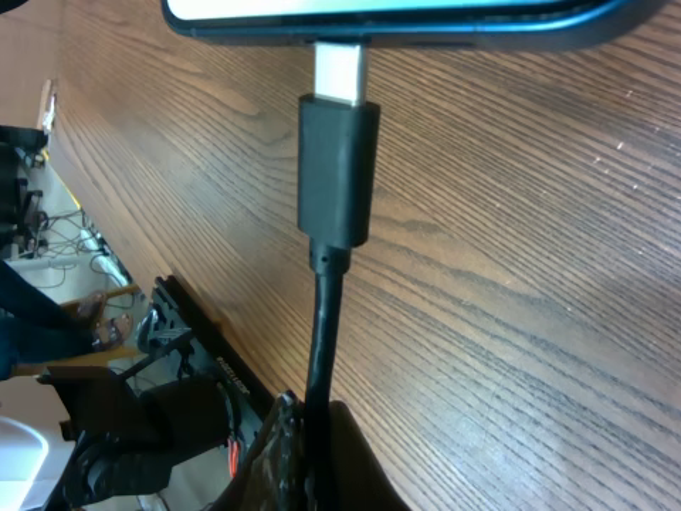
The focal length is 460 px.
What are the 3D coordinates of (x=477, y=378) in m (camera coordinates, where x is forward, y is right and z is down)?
(0.268, 0.078, 0.070)

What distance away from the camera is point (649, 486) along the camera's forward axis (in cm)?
21.6

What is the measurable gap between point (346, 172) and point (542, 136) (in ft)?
0.63

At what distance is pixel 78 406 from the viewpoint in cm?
27.7

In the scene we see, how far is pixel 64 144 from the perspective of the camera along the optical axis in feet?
2.20

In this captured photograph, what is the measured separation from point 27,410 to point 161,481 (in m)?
0.11

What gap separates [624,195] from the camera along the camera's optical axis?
21.3 centimetres

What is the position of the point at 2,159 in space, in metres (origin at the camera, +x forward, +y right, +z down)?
(3.605, -2.757, -0.781)

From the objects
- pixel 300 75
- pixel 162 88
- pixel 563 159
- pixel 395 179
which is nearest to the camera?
pixel 563 159

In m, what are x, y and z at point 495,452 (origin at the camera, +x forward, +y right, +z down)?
(0.263, 0.088, 0.111)

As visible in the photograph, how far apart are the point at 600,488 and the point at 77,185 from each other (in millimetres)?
694

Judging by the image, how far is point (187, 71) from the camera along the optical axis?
1.433 feet

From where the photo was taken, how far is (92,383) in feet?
0.99

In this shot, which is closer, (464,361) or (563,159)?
(563,159)

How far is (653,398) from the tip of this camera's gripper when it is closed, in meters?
0.19

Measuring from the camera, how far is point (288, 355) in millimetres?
373

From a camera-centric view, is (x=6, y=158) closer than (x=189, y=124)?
No

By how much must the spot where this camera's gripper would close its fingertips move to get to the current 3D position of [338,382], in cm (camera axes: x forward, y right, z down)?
(24.5, 0.2, 5.9)

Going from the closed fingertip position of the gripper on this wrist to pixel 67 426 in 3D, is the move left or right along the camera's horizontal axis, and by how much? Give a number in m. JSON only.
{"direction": "left", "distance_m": 0.156}

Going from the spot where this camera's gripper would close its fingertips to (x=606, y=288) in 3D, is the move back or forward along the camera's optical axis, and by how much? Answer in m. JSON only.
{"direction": "forward", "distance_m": 0.126}

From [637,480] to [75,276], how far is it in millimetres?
3618

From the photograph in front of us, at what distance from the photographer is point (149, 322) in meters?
0.47

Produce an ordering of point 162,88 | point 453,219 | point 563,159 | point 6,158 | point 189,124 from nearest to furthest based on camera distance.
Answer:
point 563,159 → point 453,219 → point 189,124 → point 162,88 → point 6,158

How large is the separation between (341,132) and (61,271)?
12.665 ft

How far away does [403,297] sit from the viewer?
296 mm
